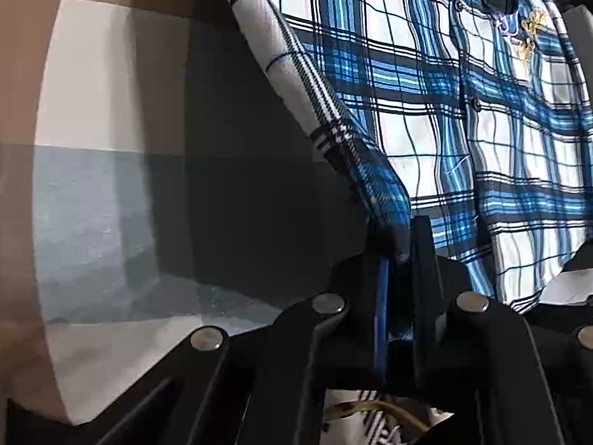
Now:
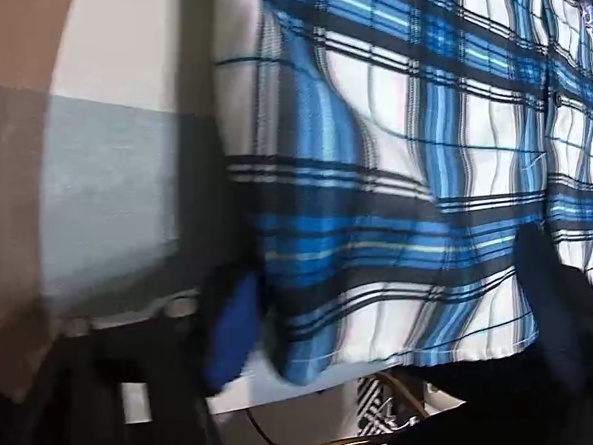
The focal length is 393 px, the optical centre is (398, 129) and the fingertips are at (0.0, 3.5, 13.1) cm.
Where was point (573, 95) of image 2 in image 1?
[493, 99]
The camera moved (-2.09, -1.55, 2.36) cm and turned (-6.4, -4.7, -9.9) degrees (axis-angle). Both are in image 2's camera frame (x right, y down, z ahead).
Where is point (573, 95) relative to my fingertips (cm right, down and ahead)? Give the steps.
Same point in image 1: (493, 99)
Lens distortion: too large to triangulate
Estimated depth: about 23.9 cm
Right of the camera: about 11.5 cm
Down from the camera: about -2.2 cm
Offset = (right, down, depth) - fingertips = (11.5, -2.2, 23.9) - (0.0, 3.5, 13.1) = (11.5, -5.7, 10.8) cm
Is that point where the fingertips would close? no
